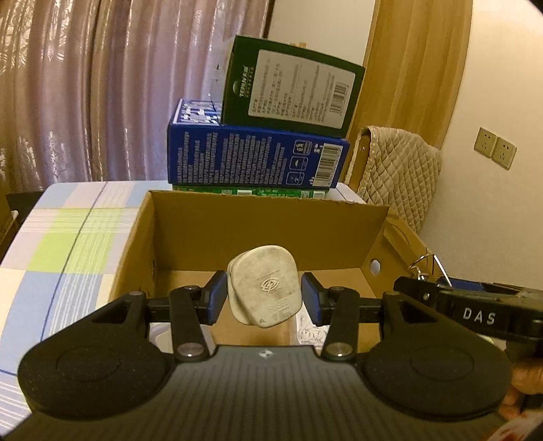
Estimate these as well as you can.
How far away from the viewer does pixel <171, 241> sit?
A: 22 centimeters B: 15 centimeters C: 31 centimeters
C: 31 centimeters
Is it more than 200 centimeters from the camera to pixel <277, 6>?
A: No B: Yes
A: No
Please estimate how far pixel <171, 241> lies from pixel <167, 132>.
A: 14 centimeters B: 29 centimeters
A: 14 centimeters
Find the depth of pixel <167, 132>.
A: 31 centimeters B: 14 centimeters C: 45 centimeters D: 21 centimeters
A: 31 centimeters
